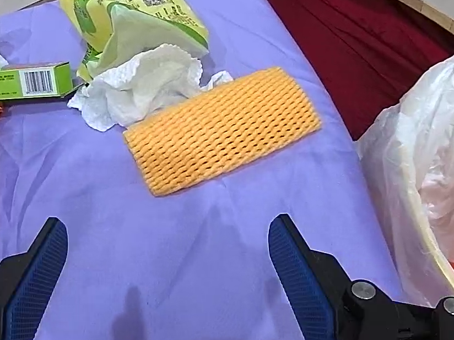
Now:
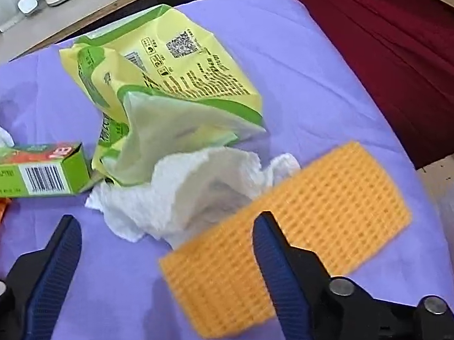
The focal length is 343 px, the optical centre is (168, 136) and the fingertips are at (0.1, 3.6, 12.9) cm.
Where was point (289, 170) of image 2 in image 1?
[225, 81]
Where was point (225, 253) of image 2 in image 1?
[174, 129]
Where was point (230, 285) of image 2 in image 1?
[176, 154]
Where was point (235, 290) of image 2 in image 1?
[180, 158]
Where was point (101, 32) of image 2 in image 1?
out of view
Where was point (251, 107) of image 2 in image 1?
[200, 33]
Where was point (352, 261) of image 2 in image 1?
[271, 146]
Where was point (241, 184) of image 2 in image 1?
[188, 85]
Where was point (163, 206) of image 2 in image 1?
[130, 87]
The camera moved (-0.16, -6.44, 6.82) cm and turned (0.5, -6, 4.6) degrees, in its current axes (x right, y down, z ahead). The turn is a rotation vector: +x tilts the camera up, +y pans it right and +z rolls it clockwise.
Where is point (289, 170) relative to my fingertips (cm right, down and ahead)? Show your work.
Match in image 1: (225, 81)
Lens distortion: small
With the camera's turn undone = (225, 81) rotated by (-0.5, 6, -4.6) degrees = (258, 77)
Shift in y = 77 − 170 = -93 px
Pixels from centre = 77 − 136 = -59 px
Depth = (focal length × move down − pixels from centre × move ahead) / shift = (343 × (-6.44) − (-59) × 6.82) / (-93) = (-2208.92 − (-402.38)) / (-93) = -1806.54 / (-93) = 19.4 cm
Right of the camera ≈ 7.2 cm
Down from the camera ≈ 2.0 cm
Offset = (right, down, depth) − fingertips = (7.2, 2.0, 19.4) − (0.1, 3.6, 12.9) = (7.1, -1.6, 6.5) cm
Would the fingertips close on that exact spot? no
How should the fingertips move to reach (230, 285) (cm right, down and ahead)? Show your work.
Match in image 1: (176, 154)
Lens distortion: too large to triangulate
Estimated depth ≈ 15.4 cm
Right of the camera ≈ 3.0 cm
Down from the camera ≈ 7.3 cm
Offset = (right, down, depth) − fingertips = (3.0, 7.3, 15.4) − (0.1, 3.6, 12.9) = (2.9, 3.7, 2.5) cm
Would the fingertips close on that exact spot? no
